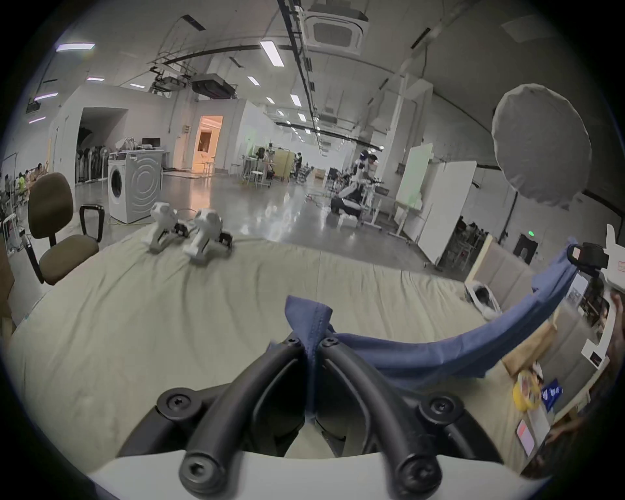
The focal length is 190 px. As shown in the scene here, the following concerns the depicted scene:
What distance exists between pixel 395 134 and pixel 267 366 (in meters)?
6.37

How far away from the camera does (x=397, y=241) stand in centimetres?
333.5

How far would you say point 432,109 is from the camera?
4.21 m

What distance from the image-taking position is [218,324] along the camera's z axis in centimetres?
37.4

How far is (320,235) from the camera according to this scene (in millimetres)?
2610

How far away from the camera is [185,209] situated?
2.32m

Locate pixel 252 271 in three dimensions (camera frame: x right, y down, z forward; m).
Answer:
(-0.206, 0.071, 0.606)

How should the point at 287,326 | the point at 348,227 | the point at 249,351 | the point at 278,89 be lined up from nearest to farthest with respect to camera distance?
the point at 249,351, the point at 287,326, the point at 348,227, the point at 278,89

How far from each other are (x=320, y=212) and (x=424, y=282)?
3.23 meters

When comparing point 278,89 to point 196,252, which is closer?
point 196,252

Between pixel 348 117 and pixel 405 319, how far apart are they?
24.382 ft

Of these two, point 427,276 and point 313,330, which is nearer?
point 313,330

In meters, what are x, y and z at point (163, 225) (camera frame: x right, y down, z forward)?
(-0.589, -0.101, 0.572)

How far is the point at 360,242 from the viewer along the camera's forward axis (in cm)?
272.5

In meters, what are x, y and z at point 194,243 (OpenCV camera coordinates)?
(-0.405, -0.027, 0.550)

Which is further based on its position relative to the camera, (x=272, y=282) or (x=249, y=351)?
(x=272, y=282)

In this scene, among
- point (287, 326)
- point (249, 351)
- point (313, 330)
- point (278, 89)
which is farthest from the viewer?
point (278, 89)

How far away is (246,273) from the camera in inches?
23.09

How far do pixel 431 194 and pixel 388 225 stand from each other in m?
1.44

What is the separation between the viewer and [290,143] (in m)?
6.11

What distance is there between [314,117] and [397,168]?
3.64 meters

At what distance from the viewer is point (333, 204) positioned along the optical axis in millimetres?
3950

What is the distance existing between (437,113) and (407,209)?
14.934 feet
